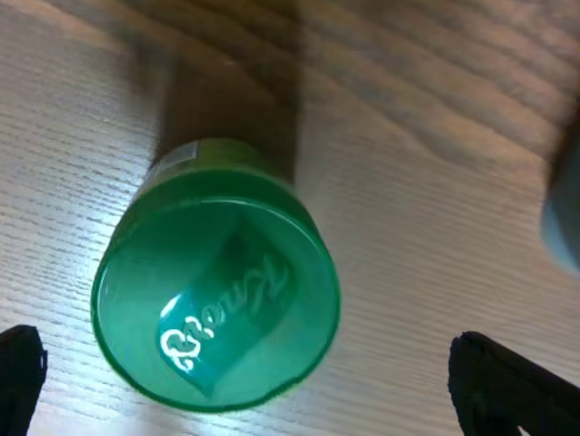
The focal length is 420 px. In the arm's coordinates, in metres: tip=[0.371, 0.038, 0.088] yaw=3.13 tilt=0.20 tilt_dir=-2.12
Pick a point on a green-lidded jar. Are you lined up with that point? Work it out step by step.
Green-lidded jar: at (215, 305)
Spot straight below the gripper: (236, 312)
Offset right in the picture: about -0.006 m
Offset up in the picture: about 0.002 m
Picture right, in the arm's axes = (cos(yaw), sin(yaw)) = (cos(3.13), sin(3.13)) = (-1.000, 0.012)
Picture up, in the arm's axes = (-sin(yaw), cos(yaw)) = (-0.012, -1.000)
Move = offset right * picture right + offset up * picture up = -0.006 * (-1.000, 0.012) + 0.002 * (-0.012, -1.000) = (0.006, -0.002) m
Goal = tip + move = (0.371, 0.038) + (0.006, -0.002) = (0.377, 0.036) m
Length of the move = sqrt(0.006^2 + (-0.002)^2) = 0.006 m
Lined up (within 0.02 m)? 0.006 < 0.02, so yes
